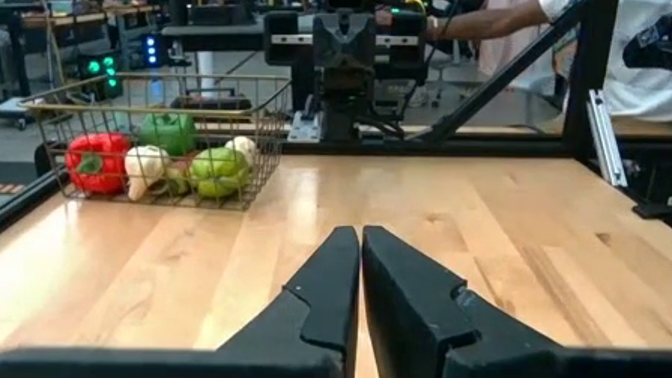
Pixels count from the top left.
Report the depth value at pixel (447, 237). about 516 millimeters
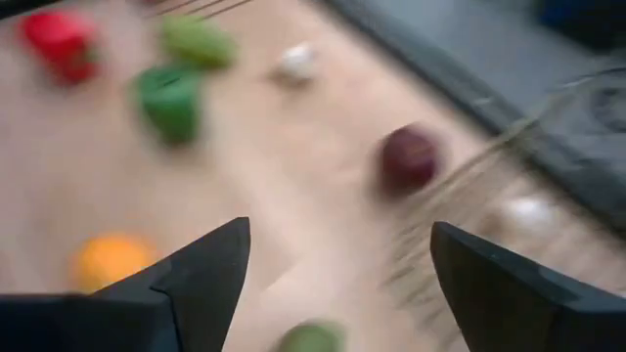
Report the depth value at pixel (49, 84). about 427 millimeters
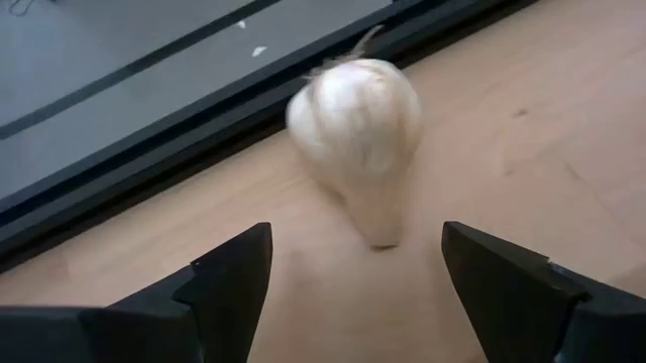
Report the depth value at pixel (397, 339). about 111 millimeters
